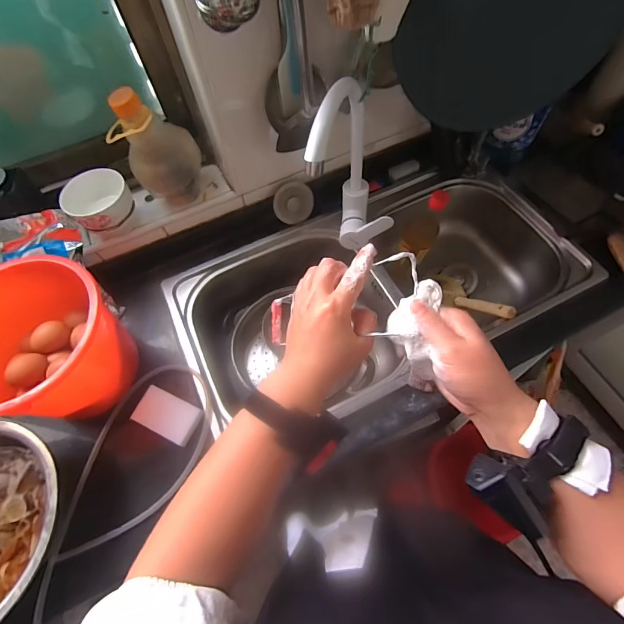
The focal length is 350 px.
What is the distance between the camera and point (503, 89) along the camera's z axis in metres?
0.525

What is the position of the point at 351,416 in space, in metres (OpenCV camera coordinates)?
(0.063, 0.168, 0.565)

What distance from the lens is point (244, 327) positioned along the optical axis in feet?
2.508

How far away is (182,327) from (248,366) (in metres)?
0.178

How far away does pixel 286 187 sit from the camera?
0.730 meters

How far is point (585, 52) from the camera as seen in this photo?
511 mm

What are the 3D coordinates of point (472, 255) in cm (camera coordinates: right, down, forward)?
(40.7, -14.3, 89.5)

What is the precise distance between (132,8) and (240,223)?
0.395 m

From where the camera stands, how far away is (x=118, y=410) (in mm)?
599

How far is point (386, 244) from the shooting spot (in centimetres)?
77.6

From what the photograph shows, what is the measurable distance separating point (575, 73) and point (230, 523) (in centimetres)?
73.9

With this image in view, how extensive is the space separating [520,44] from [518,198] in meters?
0.340

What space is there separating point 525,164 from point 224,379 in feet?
3.227

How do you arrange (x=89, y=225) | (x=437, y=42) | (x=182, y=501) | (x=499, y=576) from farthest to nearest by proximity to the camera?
(x=89, y=225) > (x=437, y=42) > (x=182, y=501) > (x=499, y=576)

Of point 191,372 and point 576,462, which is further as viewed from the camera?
point 191,372

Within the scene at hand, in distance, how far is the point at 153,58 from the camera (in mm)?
582

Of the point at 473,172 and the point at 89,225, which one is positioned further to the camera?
the point at 473,172

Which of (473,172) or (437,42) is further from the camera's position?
(473,172)

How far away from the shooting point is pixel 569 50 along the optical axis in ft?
1.671

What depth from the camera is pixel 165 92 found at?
0.634 m

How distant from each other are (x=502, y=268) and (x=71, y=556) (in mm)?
988

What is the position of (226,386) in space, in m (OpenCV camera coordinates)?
(-0.165, 0.143, 0.678)

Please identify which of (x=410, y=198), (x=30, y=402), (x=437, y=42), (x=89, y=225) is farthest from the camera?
(x=410, y=198)
